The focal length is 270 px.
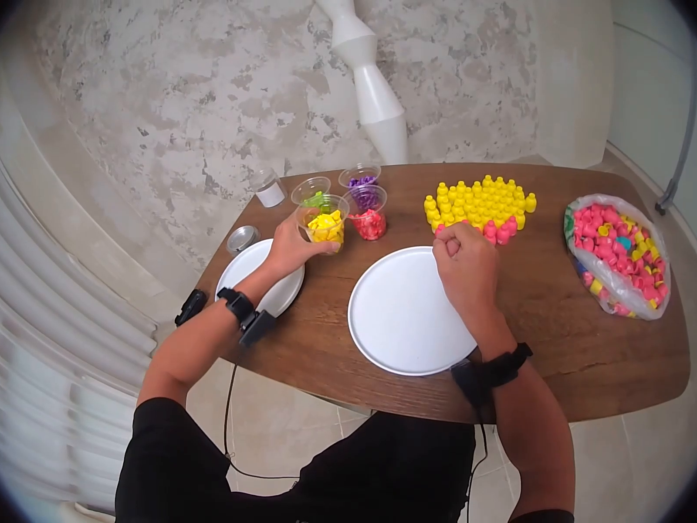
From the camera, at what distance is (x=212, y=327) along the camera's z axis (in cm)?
35.8

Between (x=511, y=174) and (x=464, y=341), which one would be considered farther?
(x=511, y=174)

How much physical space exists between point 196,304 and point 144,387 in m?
0.365

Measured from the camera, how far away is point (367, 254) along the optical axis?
55.1 cm

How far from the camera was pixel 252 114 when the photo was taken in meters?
1.122

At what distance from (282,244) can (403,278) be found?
211mm

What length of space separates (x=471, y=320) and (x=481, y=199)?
0.986 feet

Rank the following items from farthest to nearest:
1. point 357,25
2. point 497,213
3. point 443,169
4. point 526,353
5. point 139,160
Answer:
point 139,160, point 357,25, point 443,169, point 497,213, point 526,353

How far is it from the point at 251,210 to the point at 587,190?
97.4cm

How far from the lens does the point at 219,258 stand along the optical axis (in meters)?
0.681

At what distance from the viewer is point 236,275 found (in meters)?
0.594

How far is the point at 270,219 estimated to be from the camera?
73.3 cm

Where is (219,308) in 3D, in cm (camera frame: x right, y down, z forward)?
(-19.6, 7.3, 37.3)

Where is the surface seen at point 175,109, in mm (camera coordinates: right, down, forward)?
(-854, -744, 957)

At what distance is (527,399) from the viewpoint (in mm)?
220

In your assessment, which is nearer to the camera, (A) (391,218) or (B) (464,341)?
(B) (464,341)

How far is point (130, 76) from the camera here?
0.698 m

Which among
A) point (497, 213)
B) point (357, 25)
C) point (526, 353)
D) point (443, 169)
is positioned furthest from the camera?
point (357, 25)

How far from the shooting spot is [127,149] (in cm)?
99.7

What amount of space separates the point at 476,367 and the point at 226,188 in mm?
1500

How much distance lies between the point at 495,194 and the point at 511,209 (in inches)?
1.98

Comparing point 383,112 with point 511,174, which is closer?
point 511,174

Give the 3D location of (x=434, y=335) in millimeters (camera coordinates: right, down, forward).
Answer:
(130, 112, 381)
